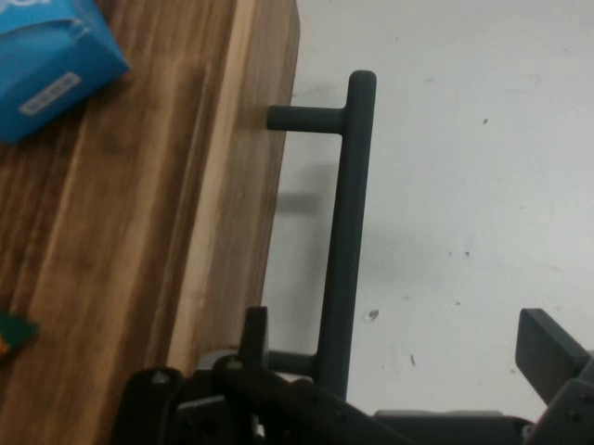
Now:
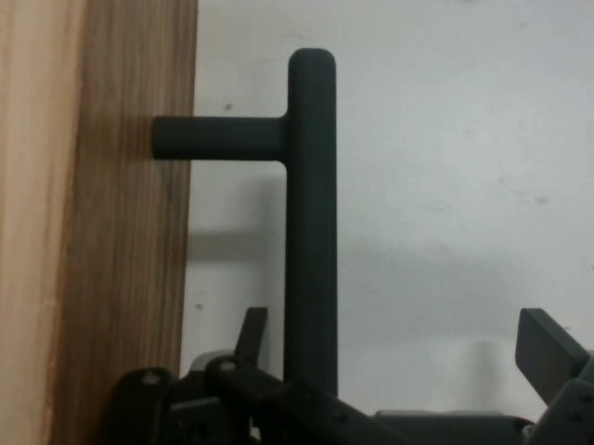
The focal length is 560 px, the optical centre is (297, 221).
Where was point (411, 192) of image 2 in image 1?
out of view
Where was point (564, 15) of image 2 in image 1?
out of view
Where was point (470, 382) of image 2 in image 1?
out of view
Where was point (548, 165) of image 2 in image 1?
out of view
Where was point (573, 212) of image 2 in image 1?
out of view
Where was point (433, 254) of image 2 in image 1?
out of view
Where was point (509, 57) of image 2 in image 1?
out of view
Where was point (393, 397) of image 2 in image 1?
out of view
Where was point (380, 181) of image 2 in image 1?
out of view
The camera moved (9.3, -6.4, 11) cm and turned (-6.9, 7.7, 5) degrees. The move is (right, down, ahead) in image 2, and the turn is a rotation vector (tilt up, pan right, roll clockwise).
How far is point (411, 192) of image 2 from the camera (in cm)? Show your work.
In image 1: out of view, so can't triangulate
Depth ~ 23.3 cm
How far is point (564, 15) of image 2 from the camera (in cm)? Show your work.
In image 1: out of view, so can't triangulate
Depth ~ 24.4 cm
